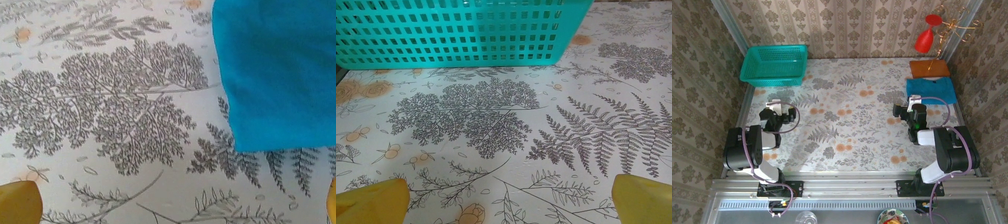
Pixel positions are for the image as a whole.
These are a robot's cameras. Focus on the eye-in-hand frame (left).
<question>the move, not forward, that aims the claw at the shirt near (311, 49)? (Unit: mm)</question>
<answer>right by 79 millimeters and up by 18 millimeters</answer>
<question>if the hand moves 200 millimeters straight ahead, does it still fall short of the shirt near (311, 49)</question>
<answer>no</answer>
